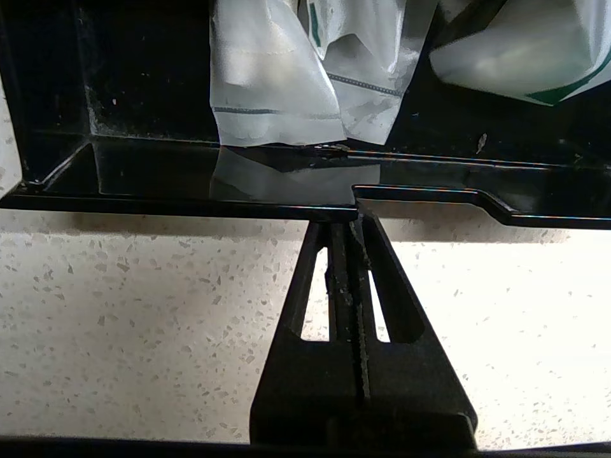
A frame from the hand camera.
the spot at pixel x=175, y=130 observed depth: 5.7 inches
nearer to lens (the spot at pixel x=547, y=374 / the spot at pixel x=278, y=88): the spot at pixel x=278, y=88
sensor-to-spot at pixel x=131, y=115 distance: 5.6 inches
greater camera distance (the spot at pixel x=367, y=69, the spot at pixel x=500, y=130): the spot at pixel x=500, y=130
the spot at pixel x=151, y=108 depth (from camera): 5.5 inches
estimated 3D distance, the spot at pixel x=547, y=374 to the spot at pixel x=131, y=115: 10.3 inches
